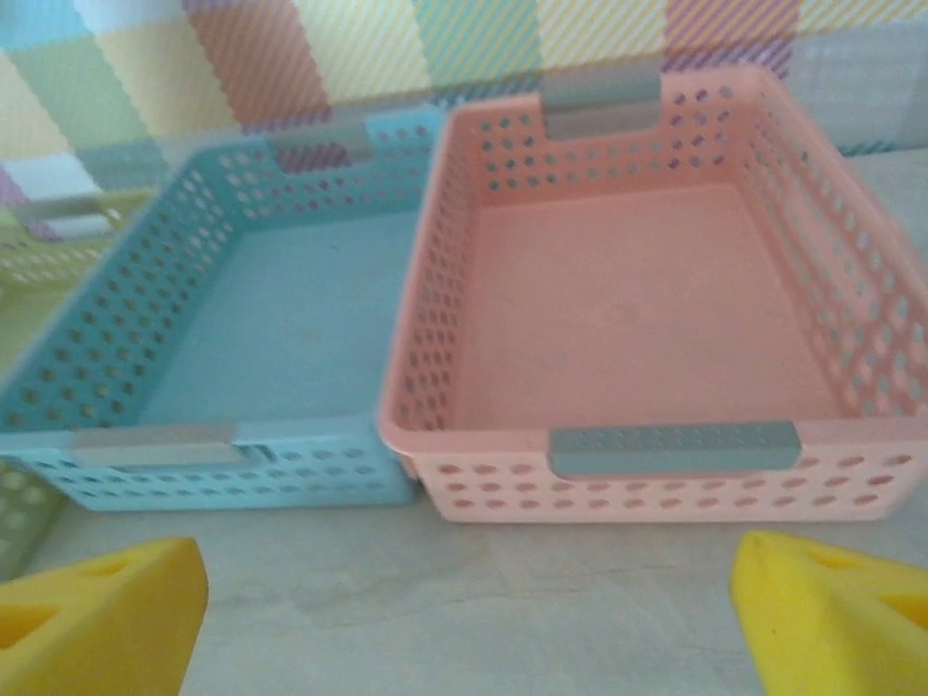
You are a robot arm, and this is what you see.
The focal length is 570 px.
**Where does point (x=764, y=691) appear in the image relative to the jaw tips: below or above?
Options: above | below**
below

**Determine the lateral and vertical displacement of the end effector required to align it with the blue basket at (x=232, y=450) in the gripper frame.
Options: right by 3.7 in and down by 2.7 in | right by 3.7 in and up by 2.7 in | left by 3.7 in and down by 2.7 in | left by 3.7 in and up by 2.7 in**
left by 3.7 in and down by 2.7 in

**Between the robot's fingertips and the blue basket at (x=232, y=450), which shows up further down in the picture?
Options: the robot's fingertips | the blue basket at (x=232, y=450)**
the robot's fingertips

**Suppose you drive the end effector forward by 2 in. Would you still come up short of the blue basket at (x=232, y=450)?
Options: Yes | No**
Yes

